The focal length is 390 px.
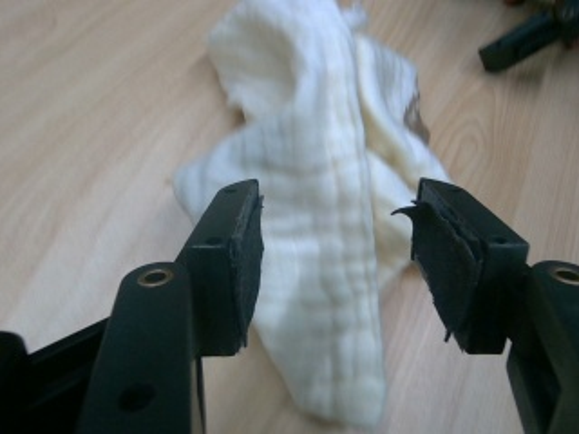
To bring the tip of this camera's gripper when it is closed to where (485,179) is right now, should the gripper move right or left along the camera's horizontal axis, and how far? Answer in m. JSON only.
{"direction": "right", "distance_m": 0.088}

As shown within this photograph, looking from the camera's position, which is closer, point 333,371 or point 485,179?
point 333,371

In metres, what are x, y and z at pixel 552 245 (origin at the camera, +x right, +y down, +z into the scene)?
(0.130, 0.014, 0.186)

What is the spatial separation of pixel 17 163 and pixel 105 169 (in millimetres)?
37

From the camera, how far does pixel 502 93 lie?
9.48 inches

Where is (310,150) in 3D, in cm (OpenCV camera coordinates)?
(0.8, -2.5, 15.0)

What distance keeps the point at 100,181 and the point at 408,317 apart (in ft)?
0.480

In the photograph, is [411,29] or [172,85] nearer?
[172,85]

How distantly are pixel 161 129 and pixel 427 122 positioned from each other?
0.144 m

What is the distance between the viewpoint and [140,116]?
0.200 m

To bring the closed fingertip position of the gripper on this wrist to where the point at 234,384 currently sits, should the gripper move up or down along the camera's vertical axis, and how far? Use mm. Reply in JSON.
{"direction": "down", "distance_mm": 58}

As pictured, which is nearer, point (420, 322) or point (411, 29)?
point (420, 322)

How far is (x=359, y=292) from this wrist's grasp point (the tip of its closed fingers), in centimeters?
4.2

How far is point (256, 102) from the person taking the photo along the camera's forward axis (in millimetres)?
193

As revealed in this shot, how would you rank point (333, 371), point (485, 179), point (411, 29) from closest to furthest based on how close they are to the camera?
point (333, 371) → point (485, 179) → point (411, 29)

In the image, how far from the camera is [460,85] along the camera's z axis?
239 millimetres

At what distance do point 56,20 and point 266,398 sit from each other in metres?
0.233

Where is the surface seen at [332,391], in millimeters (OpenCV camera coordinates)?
(16, 64, 143)

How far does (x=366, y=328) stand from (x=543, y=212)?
12.5 centimetres

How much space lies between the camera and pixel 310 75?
0.161m

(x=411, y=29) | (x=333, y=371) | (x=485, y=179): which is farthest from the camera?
(x=411, y=29)

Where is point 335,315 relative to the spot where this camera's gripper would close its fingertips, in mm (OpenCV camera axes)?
(1, 34, 33)

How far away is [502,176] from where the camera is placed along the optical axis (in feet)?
0.673

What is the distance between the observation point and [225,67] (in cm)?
20.7

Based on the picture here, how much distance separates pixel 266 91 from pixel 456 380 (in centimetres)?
15.2

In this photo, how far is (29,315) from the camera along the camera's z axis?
148mm

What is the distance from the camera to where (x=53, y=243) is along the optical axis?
0.534 ft
